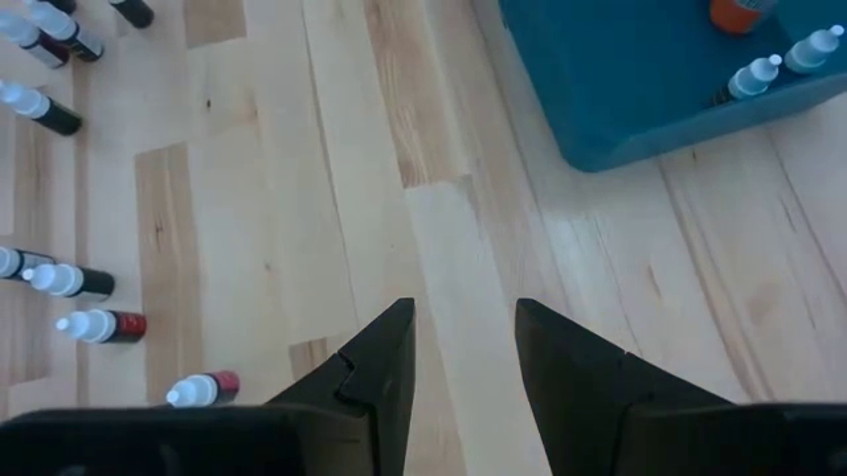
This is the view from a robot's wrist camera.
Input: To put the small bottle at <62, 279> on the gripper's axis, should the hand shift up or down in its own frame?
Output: Down.
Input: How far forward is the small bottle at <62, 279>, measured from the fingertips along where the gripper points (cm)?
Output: 11.9 cm.
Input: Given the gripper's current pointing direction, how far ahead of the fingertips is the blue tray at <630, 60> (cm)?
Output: 21.3 cm.
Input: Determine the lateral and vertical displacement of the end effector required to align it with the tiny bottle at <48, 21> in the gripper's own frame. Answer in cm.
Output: 26.2 cm left, 9.2 cm up.
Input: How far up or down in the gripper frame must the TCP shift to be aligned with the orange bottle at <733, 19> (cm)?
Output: 9.3 cm up.
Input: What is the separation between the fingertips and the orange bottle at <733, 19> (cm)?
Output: 29.4 cm.
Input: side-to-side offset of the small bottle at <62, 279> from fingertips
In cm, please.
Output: 21.4 cm left.
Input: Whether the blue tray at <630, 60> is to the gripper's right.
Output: Yes.
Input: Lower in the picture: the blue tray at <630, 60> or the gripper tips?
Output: The gripper tips.
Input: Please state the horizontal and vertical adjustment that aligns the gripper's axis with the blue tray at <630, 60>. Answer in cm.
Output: 12.6 cm right, 6.8 cm up.
